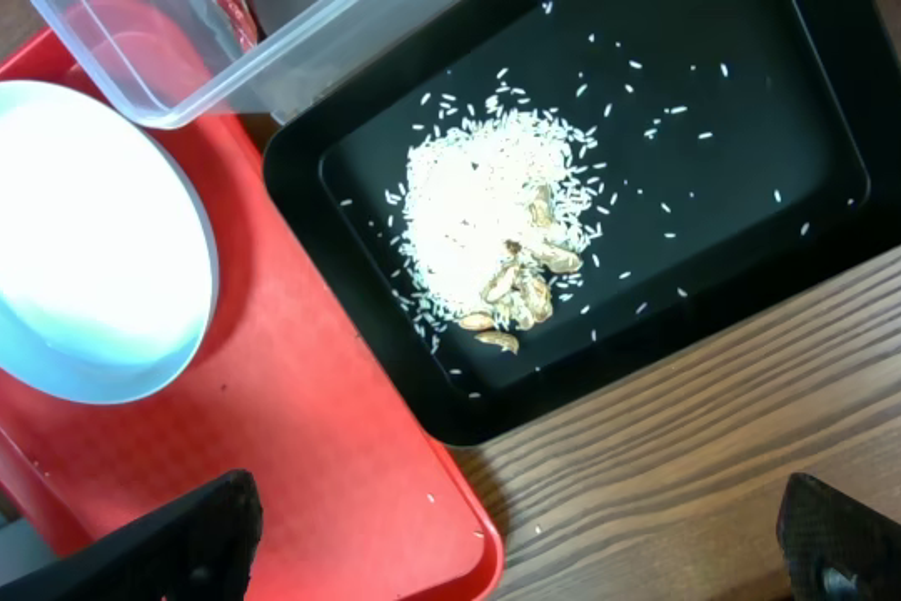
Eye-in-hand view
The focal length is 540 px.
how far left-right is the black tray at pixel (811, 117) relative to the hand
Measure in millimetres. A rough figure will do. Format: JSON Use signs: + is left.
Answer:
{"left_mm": -141}
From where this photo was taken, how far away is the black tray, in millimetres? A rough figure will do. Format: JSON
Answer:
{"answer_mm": 261}
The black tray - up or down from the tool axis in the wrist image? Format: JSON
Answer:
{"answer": "up"}
